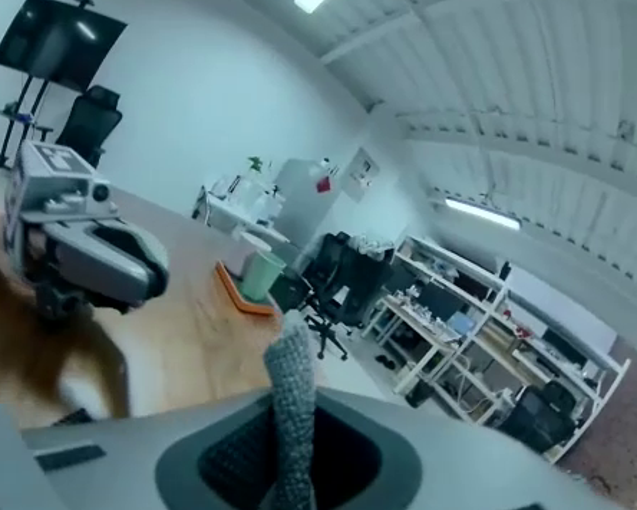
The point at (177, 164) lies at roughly 187 cm from the camera.
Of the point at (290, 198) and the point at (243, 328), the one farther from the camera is the point at (290, 198).
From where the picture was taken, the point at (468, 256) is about 317 cm away.
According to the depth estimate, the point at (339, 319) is 189 cm from the camera.
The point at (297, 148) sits 236 cm from the camera.
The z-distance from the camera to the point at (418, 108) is 235 cm.
